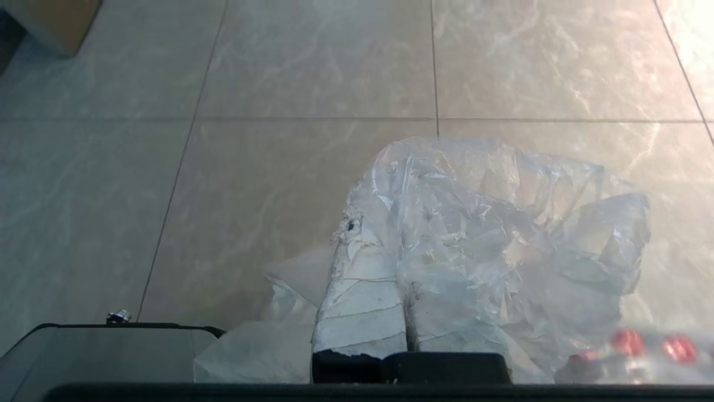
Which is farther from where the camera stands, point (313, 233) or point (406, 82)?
point (406, 82)

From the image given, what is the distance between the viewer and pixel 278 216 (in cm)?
79.0

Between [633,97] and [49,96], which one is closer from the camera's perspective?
[633,97]

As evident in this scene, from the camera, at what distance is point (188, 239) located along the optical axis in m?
0.780

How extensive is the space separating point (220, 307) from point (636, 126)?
1.017 m

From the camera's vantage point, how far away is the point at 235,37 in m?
1.024

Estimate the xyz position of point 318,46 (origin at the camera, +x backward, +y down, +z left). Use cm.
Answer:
(-99.2, -43.5, 10.8)

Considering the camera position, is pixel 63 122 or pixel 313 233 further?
pixel 63 122

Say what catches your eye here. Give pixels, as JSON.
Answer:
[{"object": "trash bag", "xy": [501, 235]}]

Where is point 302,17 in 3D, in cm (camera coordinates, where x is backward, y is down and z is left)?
(-104.3, -54.2, 16.0)

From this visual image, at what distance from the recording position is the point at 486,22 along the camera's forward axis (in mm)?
993

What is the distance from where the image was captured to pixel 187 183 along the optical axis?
83.6 centimetres

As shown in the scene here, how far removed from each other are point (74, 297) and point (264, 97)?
2.012ft

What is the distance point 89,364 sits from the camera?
1.340ft

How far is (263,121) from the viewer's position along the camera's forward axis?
2.948 ft

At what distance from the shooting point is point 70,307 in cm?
73.3

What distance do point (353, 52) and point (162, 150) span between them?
1.819ft

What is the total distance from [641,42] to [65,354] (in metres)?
1.349
